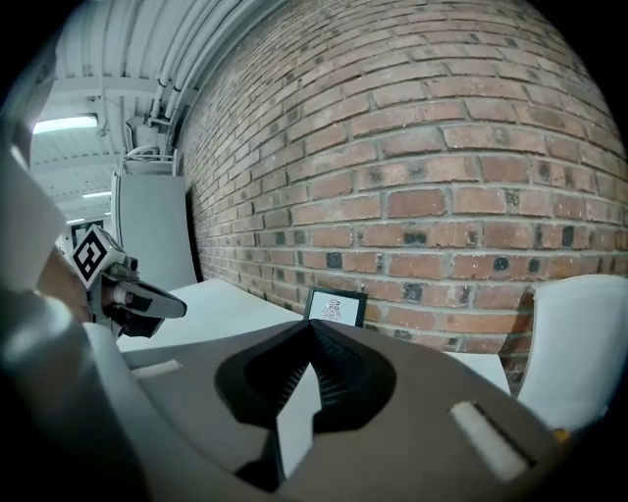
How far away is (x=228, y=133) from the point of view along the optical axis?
54.5 centimetres

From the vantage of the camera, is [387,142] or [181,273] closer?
[387,142]

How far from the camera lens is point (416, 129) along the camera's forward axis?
0.653 ft

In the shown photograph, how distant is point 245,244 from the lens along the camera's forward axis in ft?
1.862

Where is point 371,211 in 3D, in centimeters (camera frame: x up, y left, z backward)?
(7.6, -11.8, -28.3)

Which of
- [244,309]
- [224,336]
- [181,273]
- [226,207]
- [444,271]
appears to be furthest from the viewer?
[181,273]

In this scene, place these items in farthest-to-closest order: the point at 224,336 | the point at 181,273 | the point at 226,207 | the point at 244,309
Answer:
the point at 181,273
the point at 226,207
the point at 244,309
the point at 224,336

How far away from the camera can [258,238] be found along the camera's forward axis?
510mm

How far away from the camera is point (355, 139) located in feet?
0.880

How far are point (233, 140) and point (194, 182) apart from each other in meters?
0.664

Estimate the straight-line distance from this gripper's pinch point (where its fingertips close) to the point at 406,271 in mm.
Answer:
247

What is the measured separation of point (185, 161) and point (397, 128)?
5.806 ft

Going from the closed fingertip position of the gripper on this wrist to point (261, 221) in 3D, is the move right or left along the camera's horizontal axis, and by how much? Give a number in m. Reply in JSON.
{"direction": "left", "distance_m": 0.167}

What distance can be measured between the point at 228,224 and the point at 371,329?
2.294ft

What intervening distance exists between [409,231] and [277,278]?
0.408 m

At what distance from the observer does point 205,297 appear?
0.557 metres

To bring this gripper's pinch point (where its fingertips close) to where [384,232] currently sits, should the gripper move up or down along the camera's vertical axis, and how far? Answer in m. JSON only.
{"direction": "up", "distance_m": 0.085}

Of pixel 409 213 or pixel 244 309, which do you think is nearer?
pixel 409 213

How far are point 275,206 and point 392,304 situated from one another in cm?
41.0

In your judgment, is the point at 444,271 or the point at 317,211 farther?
the point at 317,211

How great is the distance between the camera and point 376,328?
1.032ft

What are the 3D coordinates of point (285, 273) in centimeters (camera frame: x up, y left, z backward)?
(-7.7, 8.8, -45.9)

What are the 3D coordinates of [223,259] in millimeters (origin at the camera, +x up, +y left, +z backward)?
(-58, 486, -730)

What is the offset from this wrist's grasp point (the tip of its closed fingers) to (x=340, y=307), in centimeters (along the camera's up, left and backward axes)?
(-8.5, -7.3, -22.3)

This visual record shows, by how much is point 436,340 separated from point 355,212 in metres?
0.337

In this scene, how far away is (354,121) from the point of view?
0.847ft

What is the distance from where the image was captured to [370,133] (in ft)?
0.815
